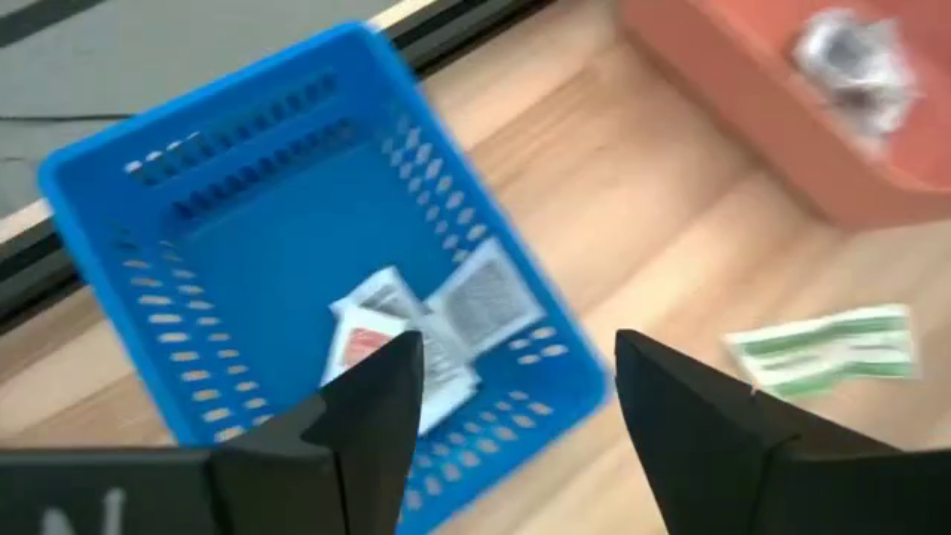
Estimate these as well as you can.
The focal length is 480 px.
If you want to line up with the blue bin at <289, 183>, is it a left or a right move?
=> Left.
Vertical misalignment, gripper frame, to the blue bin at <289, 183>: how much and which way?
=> Up: 0.022 meters.
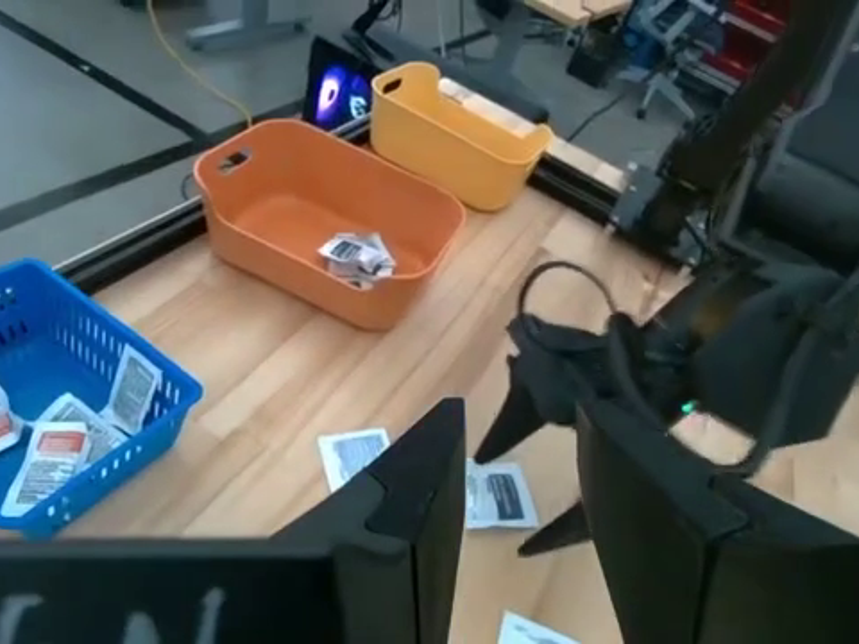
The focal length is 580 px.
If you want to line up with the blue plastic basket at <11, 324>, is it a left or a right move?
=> Left.
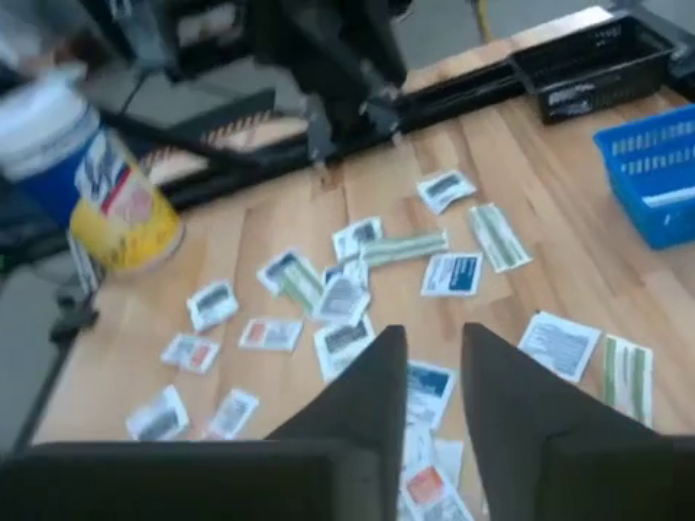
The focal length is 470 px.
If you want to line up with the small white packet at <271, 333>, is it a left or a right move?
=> Left.
